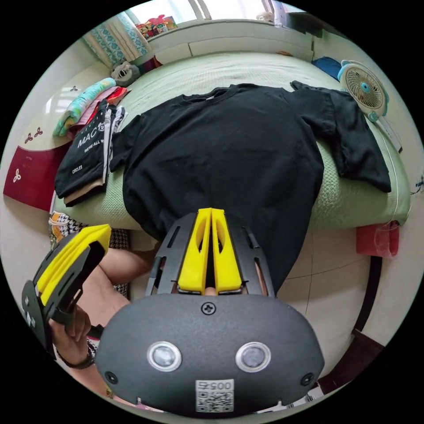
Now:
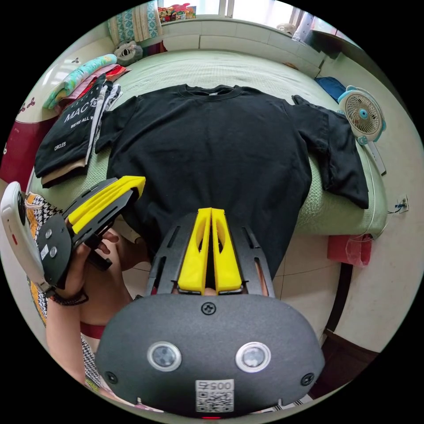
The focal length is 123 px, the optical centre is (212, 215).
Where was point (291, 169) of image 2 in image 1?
[298, 159]
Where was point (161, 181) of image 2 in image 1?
[168, 189]
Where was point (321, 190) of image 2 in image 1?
[337, 177]
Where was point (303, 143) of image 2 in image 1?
[308, 128]
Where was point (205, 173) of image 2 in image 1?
[207, 176]
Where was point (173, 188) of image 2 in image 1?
[179, 195]
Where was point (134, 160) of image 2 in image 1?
[144, 173]
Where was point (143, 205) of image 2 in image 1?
[156, 213]
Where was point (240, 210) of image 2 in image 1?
[244, 208]
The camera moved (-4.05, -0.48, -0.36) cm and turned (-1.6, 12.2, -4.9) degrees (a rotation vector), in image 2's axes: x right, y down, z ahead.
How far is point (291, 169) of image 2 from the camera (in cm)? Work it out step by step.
Match in image 1: (298, 159)
Lens distortion: too large to triangulate
Depth by eye ≈ 24.3 cm
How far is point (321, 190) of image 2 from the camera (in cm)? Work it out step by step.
Match in image 1: (337, 177)
Lens distortion: too large to triangulate
Depth by eye ≈ 25.0 cm
